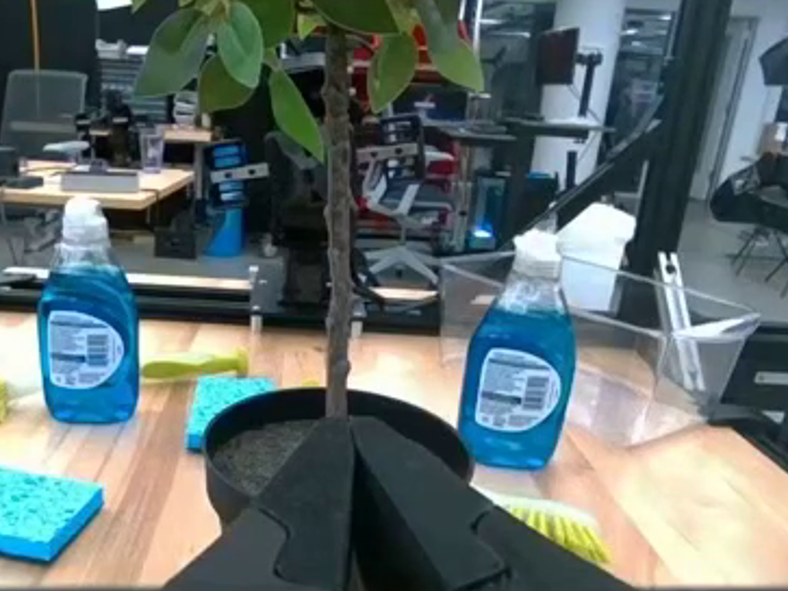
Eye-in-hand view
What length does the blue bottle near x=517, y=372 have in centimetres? Roughly 16.4 cm.
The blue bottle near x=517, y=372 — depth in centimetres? Roughly 48.0 cm.
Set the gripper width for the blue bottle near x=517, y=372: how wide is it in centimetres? Roughly 7.0 cm.
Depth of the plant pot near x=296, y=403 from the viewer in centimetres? Roughly 36.8 cm.
